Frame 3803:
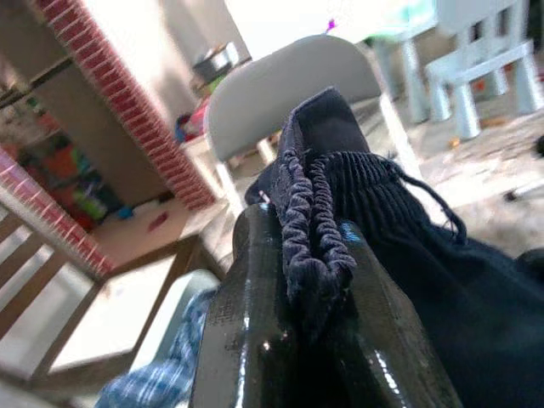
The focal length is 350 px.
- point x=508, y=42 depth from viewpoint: 1304 mm
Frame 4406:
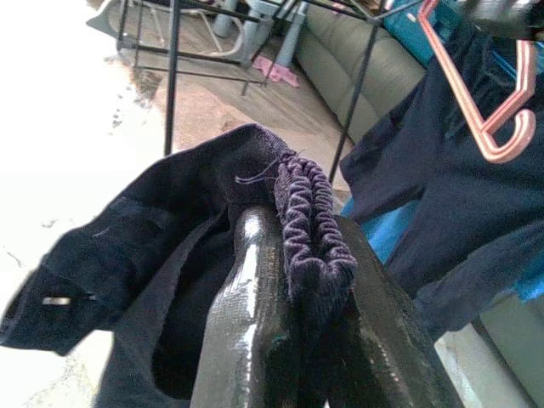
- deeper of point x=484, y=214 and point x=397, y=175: point x=397, y=175
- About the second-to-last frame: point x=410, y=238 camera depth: 109 mm
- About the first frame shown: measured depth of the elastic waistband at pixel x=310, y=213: 72 mm
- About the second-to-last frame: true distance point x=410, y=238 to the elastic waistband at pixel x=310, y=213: 52 mm
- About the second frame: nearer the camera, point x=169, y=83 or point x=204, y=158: point x=204, y=158
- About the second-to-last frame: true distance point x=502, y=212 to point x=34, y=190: 1450 mm
